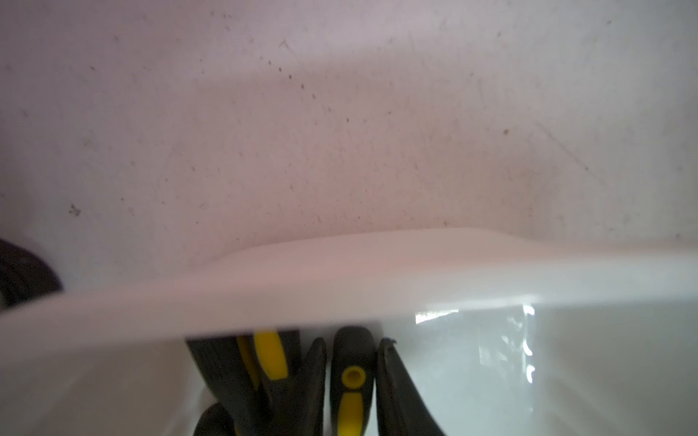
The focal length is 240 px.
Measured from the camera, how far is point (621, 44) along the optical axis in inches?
3.18

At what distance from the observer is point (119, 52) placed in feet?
0.27

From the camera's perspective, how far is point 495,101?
8.4 centimetres

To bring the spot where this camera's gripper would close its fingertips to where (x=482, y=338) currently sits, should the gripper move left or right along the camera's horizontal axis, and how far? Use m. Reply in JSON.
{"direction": "right", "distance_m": 0.054}

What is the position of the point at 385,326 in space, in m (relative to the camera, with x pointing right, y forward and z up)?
(0.014, 0.099, -0.042)

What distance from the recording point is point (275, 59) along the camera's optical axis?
8.3 cm

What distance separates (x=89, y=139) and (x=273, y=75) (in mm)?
70

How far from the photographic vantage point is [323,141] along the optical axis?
87 millimetres

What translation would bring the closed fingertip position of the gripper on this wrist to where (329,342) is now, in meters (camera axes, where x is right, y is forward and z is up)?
(-0.008, 0.003, 0.002)

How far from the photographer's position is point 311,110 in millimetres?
85

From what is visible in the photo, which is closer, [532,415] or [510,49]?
[510,49]

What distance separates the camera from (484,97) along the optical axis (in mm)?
84

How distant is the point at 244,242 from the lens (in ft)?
0.31

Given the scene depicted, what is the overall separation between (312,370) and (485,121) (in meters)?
0.10

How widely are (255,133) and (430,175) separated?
0.211 feet

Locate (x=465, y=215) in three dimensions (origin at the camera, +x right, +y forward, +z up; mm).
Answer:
(43, 91, 0)

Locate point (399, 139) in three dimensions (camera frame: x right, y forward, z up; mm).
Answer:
(17, 87, 25)

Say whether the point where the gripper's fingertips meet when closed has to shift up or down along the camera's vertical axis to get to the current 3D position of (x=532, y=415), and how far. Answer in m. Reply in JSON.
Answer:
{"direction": "down", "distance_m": 0.030}

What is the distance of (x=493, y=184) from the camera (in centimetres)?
8.9

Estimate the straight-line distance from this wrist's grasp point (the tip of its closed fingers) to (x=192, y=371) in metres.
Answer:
0.07

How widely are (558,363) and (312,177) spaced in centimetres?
11.4

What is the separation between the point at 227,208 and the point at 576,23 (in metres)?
0.13

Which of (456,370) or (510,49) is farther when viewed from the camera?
(456,370)

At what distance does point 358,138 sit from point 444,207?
39mm
